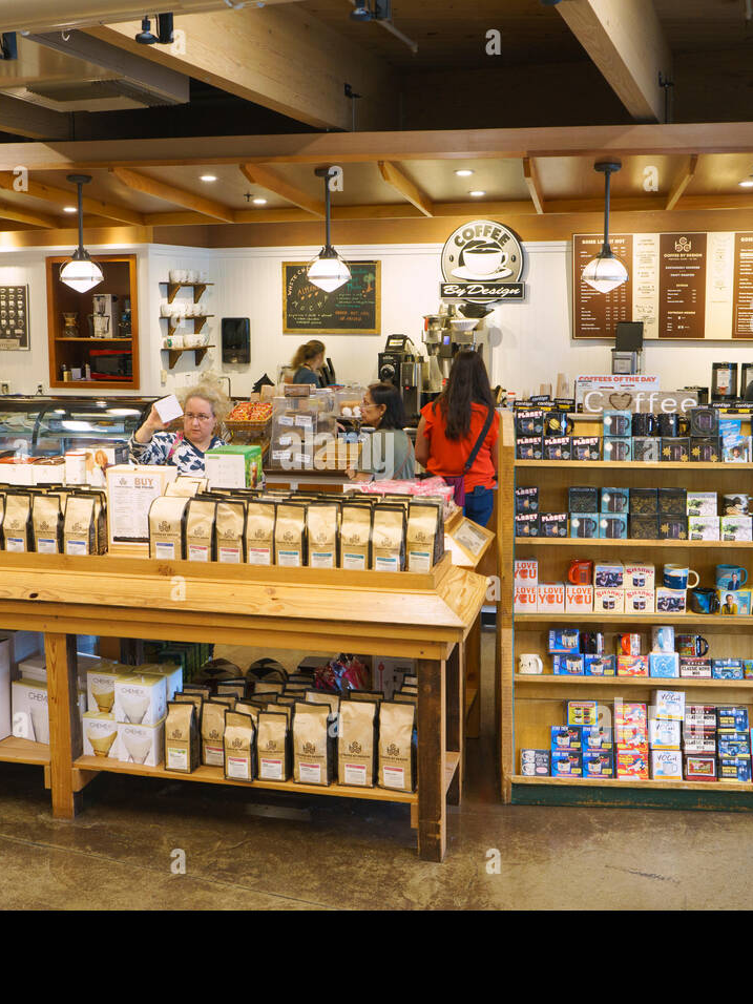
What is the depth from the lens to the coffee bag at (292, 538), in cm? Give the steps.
Opposite edges: (290, 502), (289, 566)
Actual span across the line of sight ≈ 23.0 cm
Span in pixels = sqrt((290 - 289)^2 + (566 - 502)^2) = 64 px
Focal length ≈ 1040 px
Distance from the camera = focal length * actual span / span in pixels = 1040 * 23.0 / 64 = 373.8 cm
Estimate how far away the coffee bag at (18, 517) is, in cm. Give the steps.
Opposite edges: (16, 490), (16, 551)
Actual span across the line of sight ≈ 23.7 cm
Span in pixels = 551 - 490 = 61 px
Distance from the camera = focal length * actual span / span in pixels = 1040 * 23.7 / 61 = 404.1 cm
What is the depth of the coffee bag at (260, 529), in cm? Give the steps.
Opposite edges: (261, 501), (259, 565)
Actual span across the line of sight ≈ 23.1 cm
Span in pixels = sqrt((261 - 259)^2 + (565 - 501)^2) = 64 px
Distance from the camera = focal length * actual span / span in pixels = 1040 * 23.1 / 64 = 375.4 cm
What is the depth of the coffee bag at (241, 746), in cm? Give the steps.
Opposite edges: (239, 711), (239, 781)
Actual span across the line of sight ≈ 25.3 cm
Span in pixels = 781 - 711 = 70 px
Distance from the camera = focal length * actual span / span in pixels = 1040 * 25.3 / 70 = 375.9 cm
